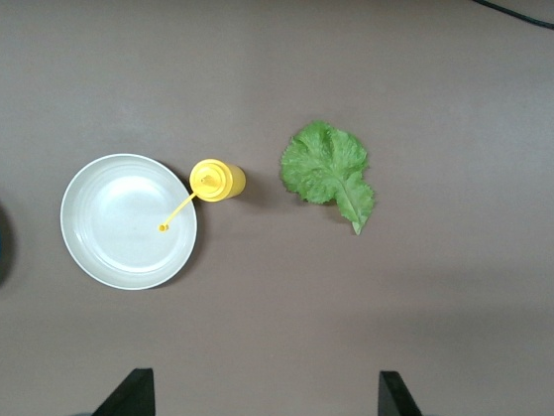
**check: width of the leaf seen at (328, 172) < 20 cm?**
yes

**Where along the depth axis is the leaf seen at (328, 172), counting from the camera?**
approx. 21.8 in

